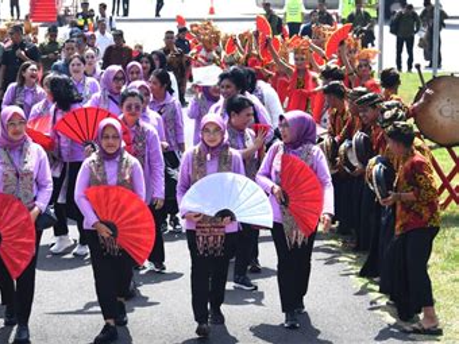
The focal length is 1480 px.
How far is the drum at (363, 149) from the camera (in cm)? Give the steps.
Endpoints: (359, 131), (365, 167)
Real size: about 34.0 cm
Size in the image = sqrt((365 - 359)^2 + (167 - 131)^2) = 36 px
Depth = focal length * real size / size in the image = 1480 * 34.0 / 36 = 1397.8 cm
